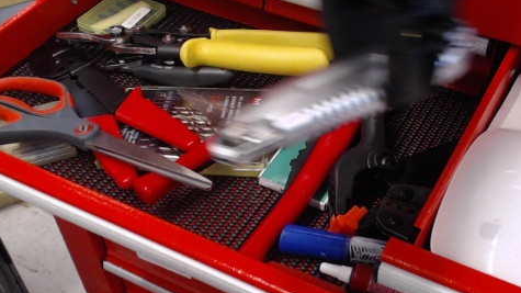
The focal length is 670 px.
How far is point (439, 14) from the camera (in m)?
0.268
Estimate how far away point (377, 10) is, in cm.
28.7
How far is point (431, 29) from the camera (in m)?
0.263
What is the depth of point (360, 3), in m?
0.296
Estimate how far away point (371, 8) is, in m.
0.291
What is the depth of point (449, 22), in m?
0.257
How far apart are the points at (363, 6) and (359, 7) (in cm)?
0.4
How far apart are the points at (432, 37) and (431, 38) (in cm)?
0.1
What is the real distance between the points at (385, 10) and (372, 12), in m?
0.010
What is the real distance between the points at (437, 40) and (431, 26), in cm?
0.6
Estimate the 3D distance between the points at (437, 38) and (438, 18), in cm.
0.9
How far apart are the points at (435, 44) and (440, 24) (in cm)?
0.8
